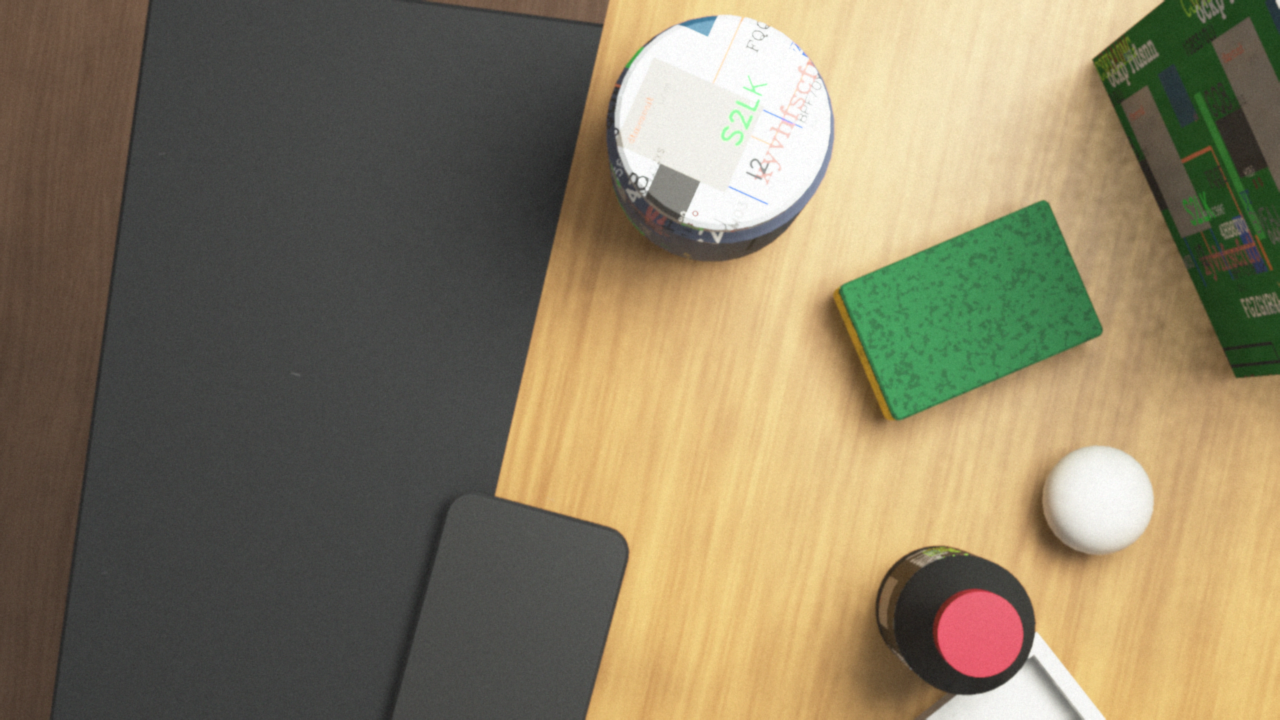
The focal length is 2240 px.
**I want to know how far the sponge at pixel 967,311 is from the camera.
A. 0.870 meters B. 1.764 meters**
A

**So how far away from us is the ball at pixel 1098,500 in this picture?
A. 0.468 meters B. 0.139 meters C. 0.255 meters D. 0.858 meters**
D

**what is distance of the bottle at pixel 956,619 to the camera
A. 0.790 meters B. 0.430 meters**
A

